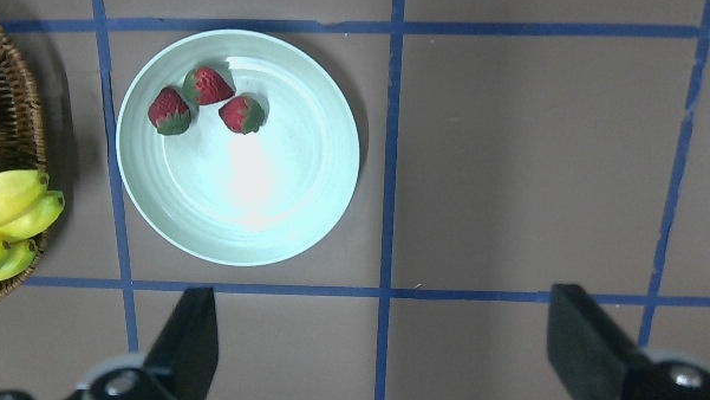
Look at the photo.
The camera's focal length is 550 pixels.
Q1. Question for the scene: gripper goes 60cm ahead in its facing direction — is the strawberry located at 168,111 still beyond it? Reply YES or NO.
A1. NO

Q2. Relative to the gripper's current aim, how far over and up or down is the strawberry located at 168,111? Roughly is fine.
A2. 15cm left, 2cm up

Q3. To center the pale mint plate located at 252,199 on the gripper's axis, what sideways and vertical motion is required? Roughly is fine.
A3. 9cm left, 6cm down

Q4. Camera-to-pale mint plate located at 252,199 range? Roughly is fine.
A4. 47cm

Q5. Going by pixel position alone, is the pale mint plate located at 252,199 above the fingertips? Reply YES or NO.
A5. YES

